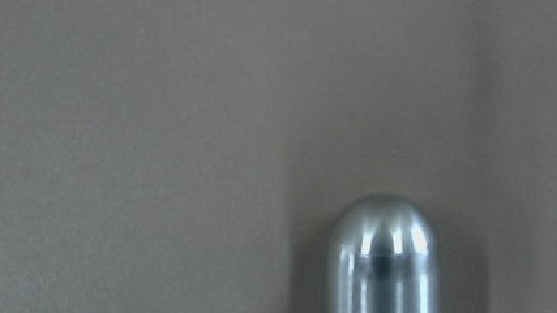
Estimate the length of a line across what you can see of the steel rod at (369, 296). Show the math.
Real span ≈ 2.4 cm
Opposite edges: (329, 296), (437, 296)
Span in the image = 437 - 329 = 108 px
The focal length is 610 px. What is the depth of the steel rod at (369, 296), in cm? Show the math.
Distance from the camera = focal length × real span / span in the image = 610 × 2.4 / 108 = 13.6 cm
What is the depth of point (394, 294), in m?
0.13
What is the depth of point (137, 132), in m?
0.14
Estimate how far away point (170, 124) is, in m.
0.14
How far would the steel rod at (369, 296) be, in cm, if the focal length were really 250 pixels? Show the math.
Distance from the camera = focal length × real span / span in the image = 250 × 2.4 / 108 = 5.6 cm
